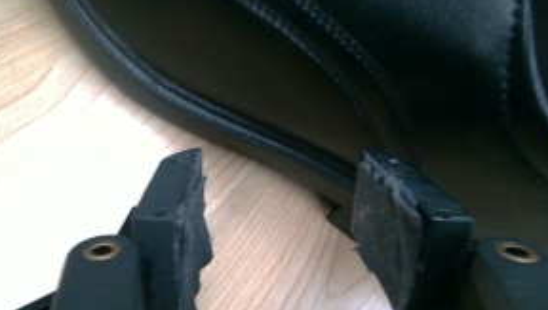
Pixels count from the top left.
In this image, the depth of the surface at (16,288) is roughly 113mm.
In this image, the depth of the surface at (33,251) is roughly 118mm.
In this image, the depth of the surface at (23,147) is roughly 129mm.
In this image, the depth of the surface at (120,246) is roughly 69mm.
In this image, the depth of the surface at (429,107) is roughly 106mm.
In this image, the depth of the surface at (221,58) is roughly 125mm.
